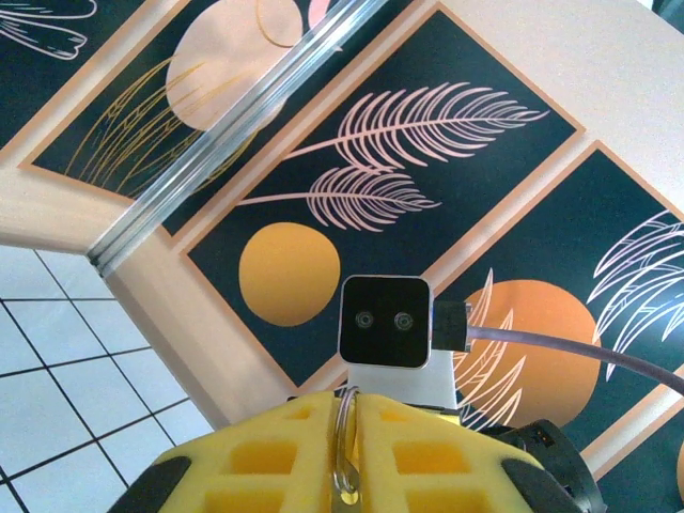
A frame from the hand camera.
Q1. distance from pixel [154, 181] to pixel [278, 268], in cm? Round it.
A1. roughly 27 centimetres

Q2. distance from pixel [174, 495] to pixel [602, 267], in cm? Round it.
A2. roughly 72 centimetres

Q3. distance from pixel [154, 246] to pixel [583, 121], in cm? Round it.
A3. roughly 75 centimetres

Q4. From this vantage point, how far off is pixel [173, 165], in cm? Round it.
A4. Estimated at 73 centimetres.

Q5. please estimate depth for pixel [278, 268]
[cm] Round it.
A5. 72 centimetres or so.

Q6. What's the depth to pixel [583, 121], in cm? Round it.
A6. Somewhere near 66 centimetres.

